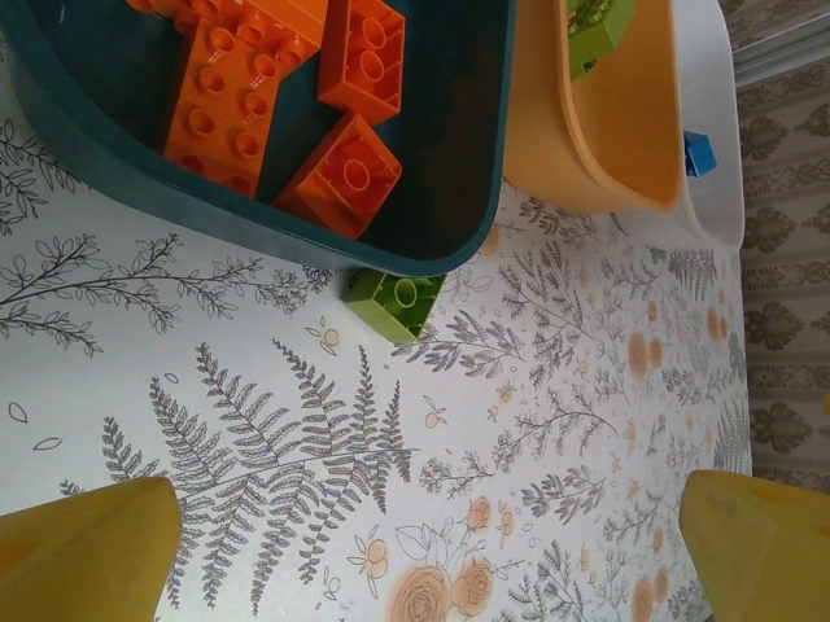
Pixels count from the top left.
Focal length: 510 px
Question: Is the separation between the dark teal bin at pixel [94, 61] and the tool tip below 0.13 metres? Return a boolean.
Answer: false

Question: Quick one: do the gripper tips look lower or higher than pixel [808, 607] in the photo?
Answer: higher

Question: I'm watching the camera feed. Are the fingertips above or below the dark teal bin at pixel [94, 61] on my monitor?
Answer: below

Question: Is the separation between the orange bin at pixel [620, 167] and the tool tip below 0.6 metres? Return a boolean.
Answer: true

